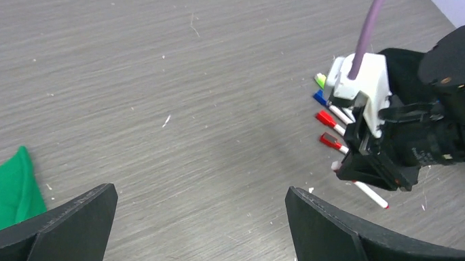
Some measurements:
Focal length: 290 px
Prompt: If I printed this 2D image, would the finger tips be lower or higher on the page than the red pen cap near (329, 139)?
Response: Lower

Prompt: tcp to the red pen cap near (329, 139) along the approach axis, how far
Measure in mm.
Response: About 238 mm

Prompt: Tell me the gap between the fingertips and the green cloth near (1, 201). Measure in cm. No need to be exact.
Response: About 32 cm

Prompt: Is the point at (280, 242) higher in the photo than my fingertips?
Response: Nope

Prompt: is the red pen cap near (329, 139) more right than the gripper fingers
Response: Yep

